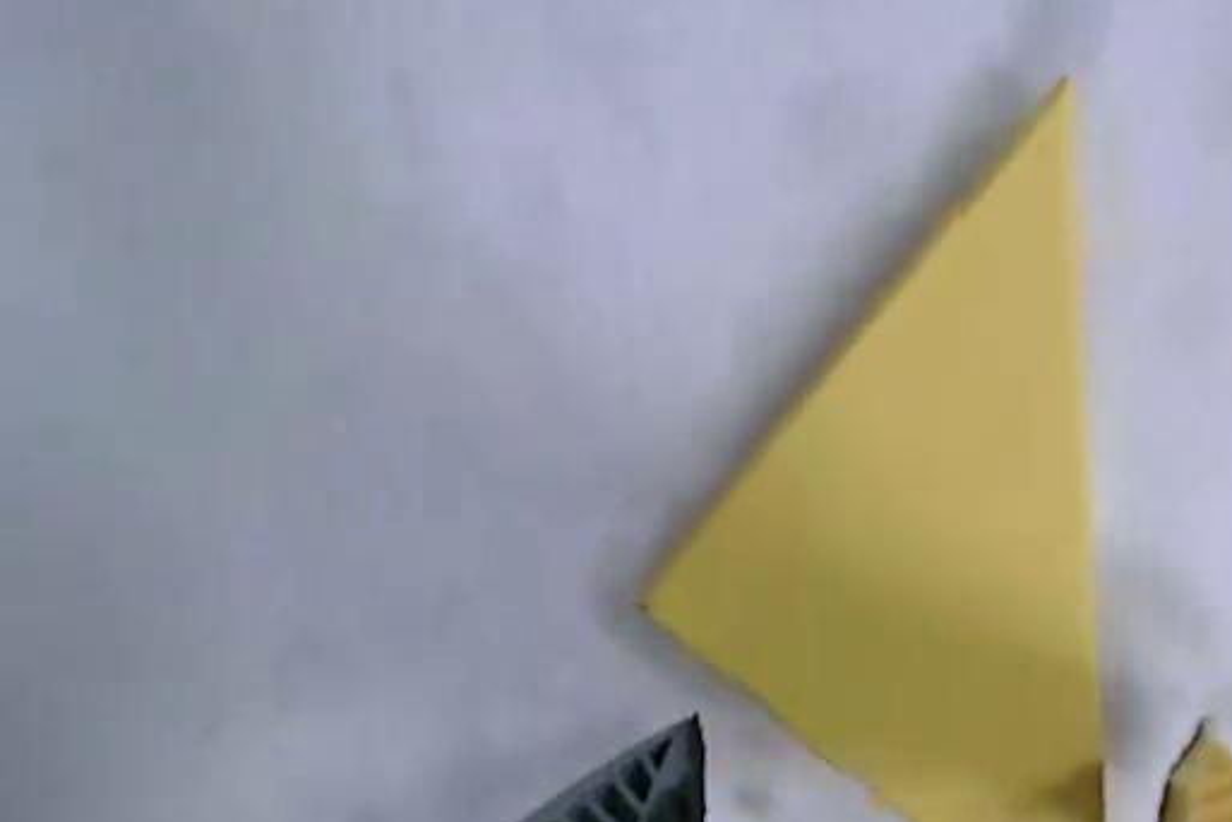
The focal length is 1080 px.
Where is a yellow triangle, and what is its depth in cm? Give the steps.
Location: (889, 573)
Endpoints: (682, 544), (1088, 524)
Span in the image = √((1088 - 682)² + (544 - 524)²) = 406 px
Real span ≈ 4.5 cm
Depth = focal length · real span / span in the image = 1080 · 4.5 / 406 = 12.0 cm
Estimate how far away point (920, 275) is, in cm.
11.6
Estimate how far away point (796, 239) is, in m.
0.120
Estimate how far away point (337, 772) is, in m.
0.135
